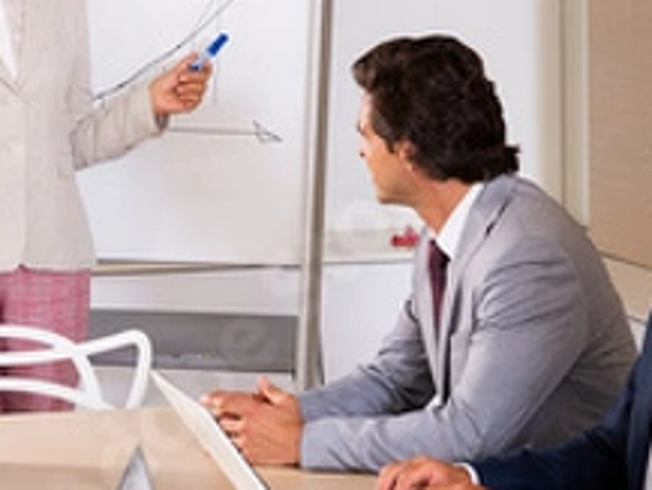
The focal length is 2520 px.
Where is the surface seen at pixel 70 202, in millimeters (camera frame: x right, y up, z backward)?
(-549, 90, -5416)

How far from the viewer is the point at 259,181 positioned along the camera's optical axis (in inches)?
229

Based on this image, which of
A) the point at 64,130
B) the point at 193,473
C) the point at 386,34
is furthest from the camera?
the point at 386,34

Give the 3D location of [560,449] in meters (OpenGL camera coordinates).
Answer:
(0.33, -0.29, -3.55)

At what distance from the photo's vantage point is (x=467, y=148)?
3.84m

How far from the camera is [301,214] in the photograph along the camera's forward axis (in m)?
5.80

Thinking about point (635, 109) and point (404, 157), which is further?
point (635, 109)

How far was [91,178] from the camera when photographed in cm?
591

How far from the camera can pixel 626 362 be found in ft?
12.6

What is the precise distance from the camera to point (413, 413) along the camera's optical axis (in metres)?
3.89

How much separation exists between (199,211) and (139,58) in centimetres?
38

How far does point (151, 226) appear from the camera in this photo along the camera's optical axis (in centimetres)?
588

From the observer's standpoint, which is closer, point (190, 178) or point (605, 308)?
point (605, 308)

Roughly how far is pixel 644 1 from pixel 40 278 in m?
1.80

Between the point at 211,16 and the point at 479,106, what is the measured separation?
204 centimetres

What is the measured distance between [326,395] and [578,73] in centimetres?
281

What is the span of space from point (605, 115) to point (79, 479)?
3.26 m

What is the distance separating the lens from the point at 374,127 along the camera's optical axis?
3.91m

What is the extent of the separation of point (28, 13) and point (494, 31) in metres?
1.70

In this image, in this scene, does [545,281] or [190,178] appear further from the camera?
[190,178]

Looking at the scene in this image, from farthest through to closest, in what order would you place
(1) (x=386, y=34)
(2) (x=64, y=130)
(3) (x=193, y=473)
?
(1) (x=386, y=34) > (2) (x=64, y=130) > (3) (x=193, y=473)

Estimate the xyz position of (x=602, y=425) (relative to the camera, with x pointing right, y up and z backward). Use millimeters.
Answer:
(391, -255, -3565)

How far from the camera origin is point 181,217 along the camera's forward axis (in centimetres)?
587
